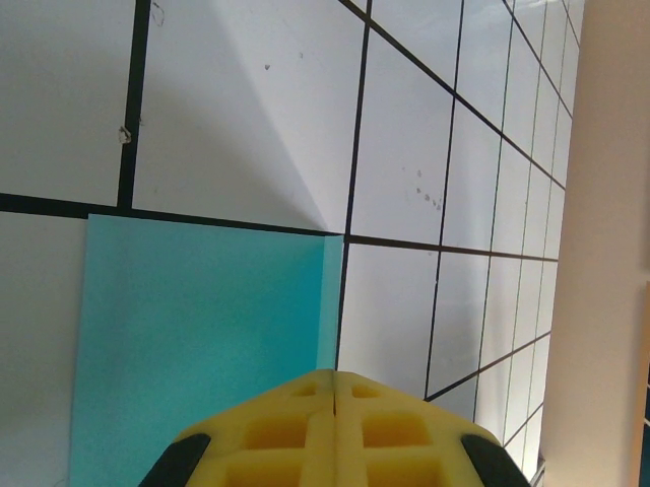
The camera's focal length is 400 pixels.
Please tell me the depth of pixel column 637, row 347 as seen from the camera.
0.544 m, roughly.
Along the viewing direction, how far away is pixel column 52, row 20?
Pixel column 52, row 20 sits about 0.091 m away.
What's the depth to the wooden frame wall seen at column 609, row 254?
0.567 m.
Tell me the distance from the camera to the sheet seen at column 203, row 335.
I'd estimate 0.129 m.
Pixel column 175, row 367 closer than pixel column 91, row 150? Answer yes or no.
No.
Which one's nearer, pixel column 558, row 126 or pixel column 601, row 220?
Pretty sure it's pixel column 558, row 126.
